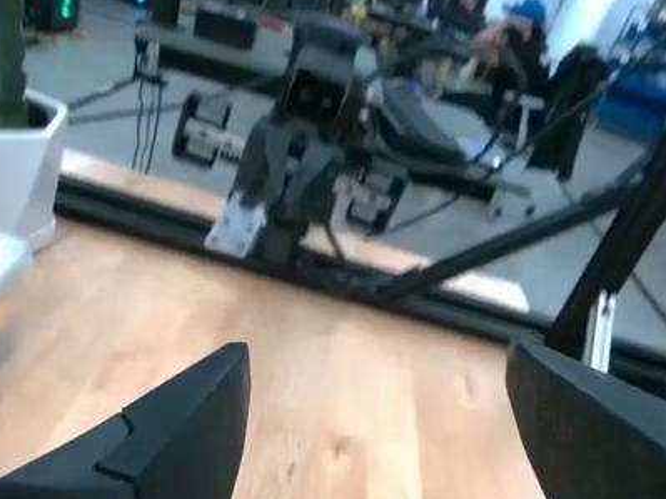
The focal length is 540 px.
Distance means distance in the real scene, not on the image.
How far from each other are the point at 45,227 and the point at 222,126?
0.884 feet

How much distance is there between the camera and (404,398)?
52.8 cm

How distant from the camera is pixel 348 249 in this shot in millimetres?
709

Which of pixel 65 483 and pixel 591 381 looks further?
pixel 591 381

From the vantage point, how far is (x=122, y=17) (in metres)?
4.609

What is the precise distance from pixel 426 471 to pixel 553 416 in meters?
0.401

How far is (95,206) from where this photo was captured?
2.106 ft

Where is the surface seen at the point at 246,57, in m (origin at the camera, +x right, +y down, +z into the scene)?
(-0.156, -0.344, 0.977)

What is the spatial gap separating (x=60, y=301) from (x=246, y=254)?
20.8 centimetres

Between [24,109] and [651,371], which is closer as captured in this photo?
[24,109]

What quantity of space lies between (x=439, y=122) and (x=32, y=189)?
0.918 meters

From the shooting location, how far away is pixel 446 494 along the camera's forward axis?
437 mm

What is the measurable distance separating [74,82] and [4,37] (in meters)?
2.893

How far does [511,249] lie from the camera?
24.64 inches

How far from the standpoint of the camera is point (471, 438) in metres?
0.506

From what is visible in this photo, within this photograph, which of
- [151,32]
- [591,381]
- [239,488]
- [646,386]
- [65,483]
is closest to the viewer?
[65,483]

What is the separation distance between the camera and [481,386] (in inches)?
22.78

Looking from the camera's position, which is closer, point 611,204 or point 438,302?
point 611,204

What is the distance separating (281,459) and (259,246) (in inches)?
10.95

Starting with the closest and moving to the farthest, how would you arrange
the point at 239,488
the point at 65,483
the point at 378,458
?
1. the point at 65,483
2. the point at 239,488
3. the point at 378,458

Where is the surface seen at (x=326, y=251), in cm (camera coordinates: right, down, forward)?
(-0.9, 0.3, 68.0)

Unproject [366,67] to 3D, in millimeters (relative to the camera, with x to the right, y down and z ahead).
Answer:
(27, -146, 438)

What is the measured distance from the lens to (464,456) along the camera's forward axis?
482 mm
